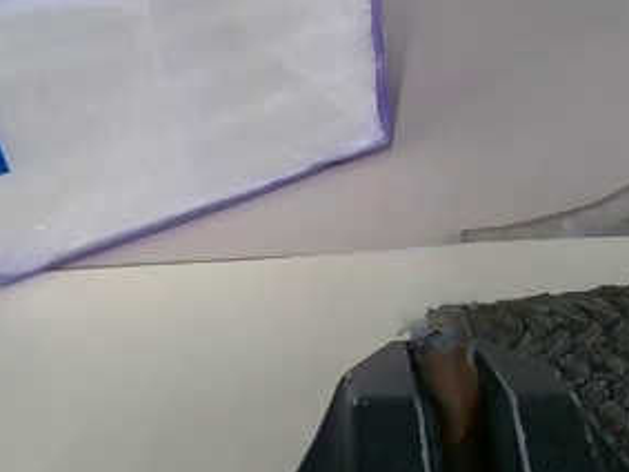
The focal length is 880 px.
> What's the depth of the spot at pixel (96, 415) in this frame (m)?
0.145 metres
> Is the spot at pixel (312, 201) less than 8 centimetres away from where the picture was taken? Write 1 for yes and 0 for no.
0
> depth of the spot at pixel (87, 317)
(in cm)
16.5 centimetres
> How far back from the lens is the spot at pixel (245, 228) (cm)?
17.8 centimetres
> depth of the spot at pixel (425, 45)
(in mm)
225 millimetres
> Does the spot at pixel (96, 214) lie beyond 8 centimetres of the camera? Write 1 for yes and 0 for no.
1
